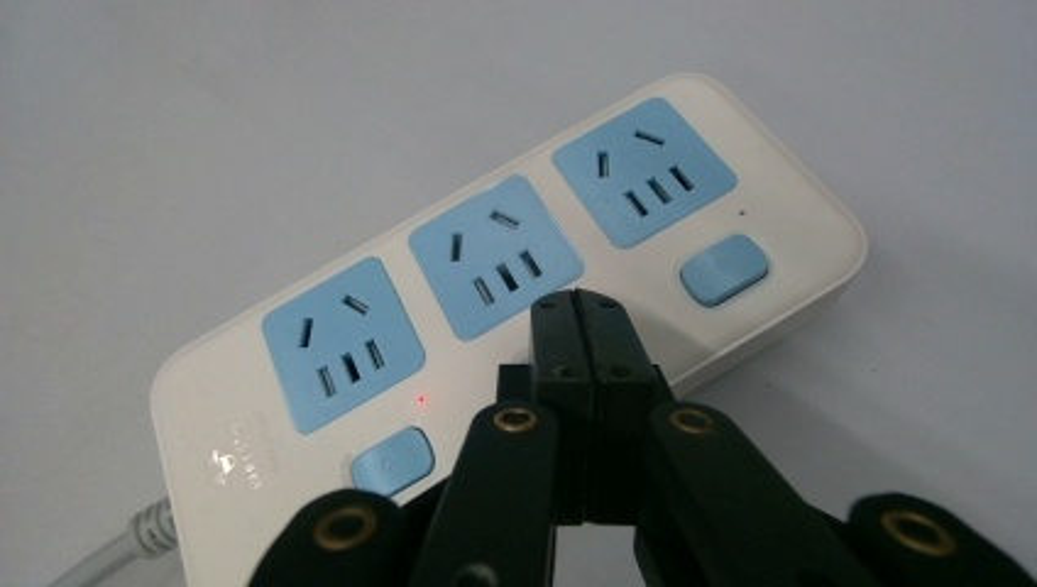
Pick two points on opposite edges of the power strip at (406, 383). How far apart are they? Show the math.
Physical size: about 16.3 cm
Edges: (177, 511), (801, 164)
Size in pixels = sqrt((801 - 177)^2 + (511 - 164)^2) = 714 px
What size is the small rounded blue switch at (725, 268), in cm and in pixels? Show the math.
Physical size: about 1.8 cm
Edges: (687, 292), (759, 249)
Size in pixels = sqrt((759 - 687)^2 + (292 - 249)^2) = 84 px
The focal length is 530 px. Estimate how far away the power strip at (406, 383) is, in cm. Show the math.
Depth = focal length * physical size / size in pixels = 530 * 16.3 / 714 = 12.1 cm
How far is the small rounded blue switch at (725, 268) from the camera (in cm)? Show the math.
Depth = focal length * physical size / size in pixels = 530 * 1.8 / 84 = 11.4 cm
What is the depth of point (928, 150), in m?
0.150
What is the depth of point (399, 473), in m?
0.112
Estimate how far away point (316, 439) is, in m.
0.118
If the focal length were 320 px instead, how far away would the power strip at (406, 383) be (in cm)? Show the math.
Depth = focal length * physical size / size in pixels = 320 * 16.3 / 714 = 7.3 cm
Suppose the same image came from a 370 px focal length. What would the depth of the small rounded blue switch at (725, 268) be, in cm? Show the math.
Depth = focal length * physical size / size in pixels = 370 * 1.8 / 84 = 7.9 cm
